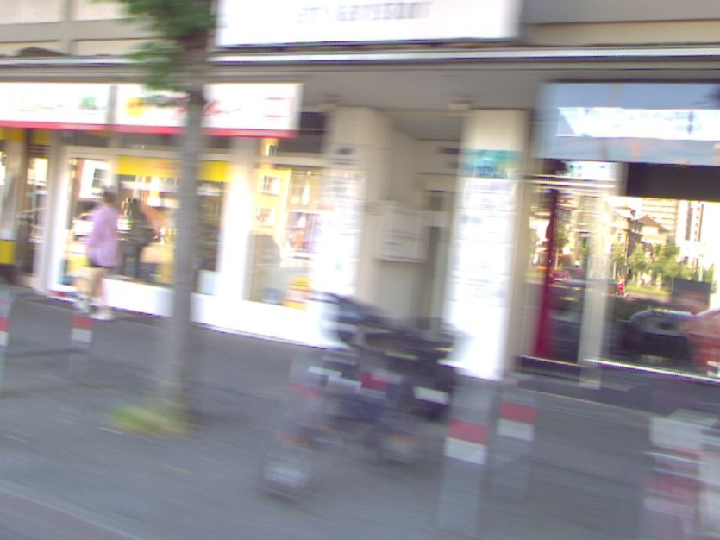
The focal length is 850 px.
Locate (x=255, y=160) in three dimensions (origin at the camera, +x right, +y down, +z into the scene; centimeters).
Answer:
(-138, -140, 1122)

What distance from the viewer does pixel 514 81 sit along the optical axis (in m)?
8.24

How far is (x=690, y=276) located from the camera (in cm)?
967

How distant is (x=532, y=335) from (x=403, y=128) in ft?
10.8

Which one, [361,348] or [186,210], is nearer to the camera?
[361,348]

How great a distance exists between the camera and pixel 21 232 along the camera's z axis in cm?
1387

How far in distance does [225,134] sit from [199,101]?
3357 mm

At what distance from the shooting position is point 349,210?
34.2 ft

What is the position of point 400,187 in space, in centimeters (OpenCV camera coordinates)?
(57, -113, 1215)

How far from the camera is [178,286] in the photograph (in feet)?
20.1

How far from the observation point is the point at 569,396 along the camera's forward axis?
9150mm

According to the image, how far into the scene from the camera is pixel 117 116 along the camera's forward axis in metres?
10.2

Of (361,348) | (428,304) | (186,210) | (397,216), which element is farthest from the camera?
(428,304)

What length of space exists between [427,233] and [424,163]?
1.11 meters

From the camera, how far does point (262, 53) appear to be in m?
8.78

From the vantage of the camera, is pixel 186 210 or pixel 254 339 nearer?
pixel 186 210

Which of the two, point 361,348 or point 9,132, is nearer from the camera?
point 361,348

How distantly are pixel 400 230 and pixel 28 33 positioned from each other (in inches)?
266

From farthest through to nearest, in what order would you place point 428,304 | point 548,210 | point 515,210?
point 428,304
point 548,210
point 515,210

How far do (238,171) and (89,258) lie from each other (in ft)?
7.25

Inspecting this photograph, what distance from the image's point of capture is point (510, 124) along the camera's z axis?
31.1ft

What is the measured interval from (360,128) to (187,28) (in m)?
4.52

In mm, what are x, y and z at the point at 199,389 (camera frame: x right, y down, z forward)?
(-1423, 1017, 7505)
